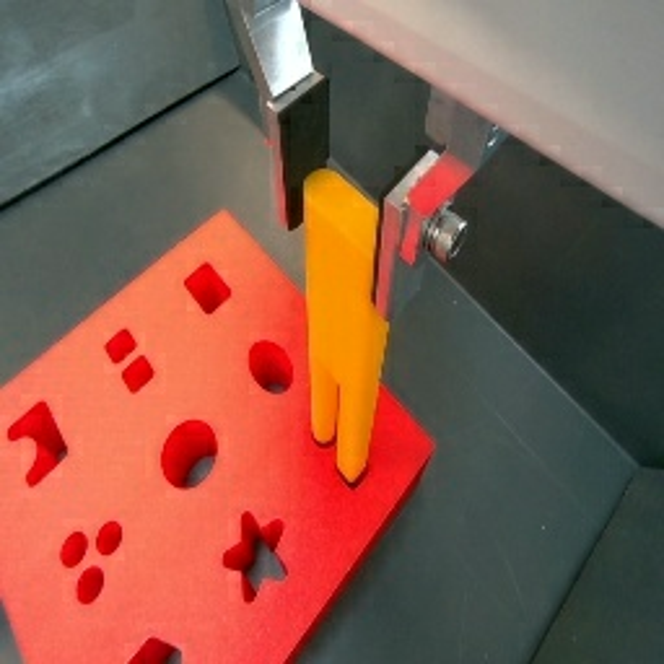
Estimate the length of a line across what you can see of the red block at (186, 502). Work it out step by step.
True span ≈ 23.1 cm
Edges: (50, 350), (304, 634)
Span in the image = √((304 − 50)² + (634 − 350)²) = 381 px
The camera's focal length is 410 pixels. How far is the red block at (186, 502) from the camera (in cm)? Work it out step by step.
Depth = focal length × true span / span in the image = 410 × 23.1 / 381 = 24.9 cm
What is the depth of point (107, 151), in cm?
45.8
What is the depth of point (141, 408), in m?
0.273
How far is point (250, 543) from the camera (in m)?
0.257
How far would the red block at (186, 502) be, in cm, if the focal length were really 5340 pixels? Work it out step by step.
Depth = focal length × true span / span in the image = 5340 × 23.1 / 381 = 323.8 cm
